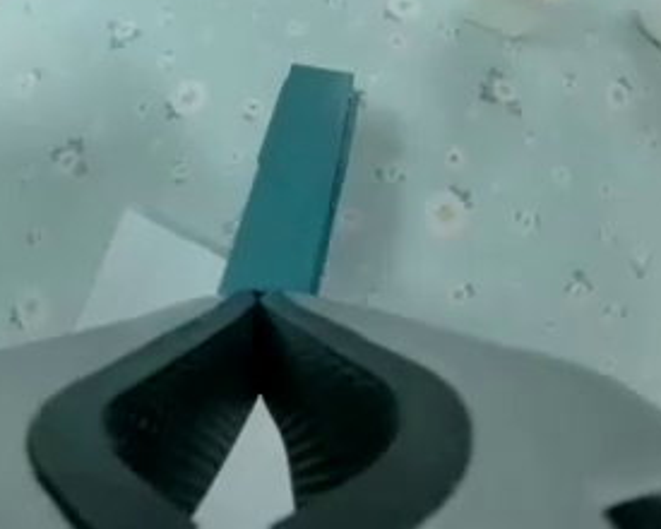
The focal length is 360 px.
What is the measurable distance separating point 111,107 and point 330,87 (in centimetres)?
13.5

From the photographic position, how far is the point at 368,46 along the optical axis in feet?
0.60

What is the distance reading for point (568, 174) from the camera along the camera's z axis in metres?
0.19

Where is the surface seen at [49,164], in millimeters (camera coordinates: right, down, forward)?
(-164, -46, 169)

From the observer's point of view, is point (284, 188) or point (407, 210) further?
point (407, 210)

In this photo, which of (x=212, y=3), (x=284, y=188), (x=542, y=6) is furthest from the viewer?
(x=212, y=3)

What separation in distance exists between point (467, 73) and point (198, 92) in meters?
0.16

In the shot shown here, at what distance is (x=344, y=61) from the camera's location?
0.596 feet

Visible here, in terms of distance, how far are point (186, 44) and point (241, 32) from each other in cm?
3.6

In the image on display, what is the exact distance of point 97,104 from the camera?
172 millimetres

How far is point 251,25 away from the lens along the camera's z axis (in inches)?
7.06

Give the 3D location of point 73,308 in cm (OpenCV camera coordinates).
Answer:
(-12.9, 3.3, 16.9)

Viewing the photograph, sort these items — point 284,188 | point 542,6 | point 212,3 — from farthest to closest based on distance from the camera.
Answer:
point 212,3
point 542,6
point 284,188

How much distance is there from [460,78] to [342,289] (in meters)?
0.13

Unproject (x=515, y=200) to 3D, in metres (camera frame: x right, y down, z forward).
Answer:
(0.096, -0.027, 0.184)

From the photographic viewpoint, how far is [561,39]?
0.623 ft

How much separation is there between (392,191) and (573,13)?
0.19 metres

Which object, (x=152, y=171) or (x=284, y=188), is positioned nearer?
(x=284, y=188)

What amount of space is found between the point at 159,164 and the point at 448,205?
0.15m

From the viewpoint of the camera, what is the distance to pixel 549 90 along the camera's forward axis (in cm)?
18.8

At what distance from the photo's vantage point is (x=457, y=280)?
0.593 feet

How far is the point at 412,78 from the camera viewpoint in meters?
0.18
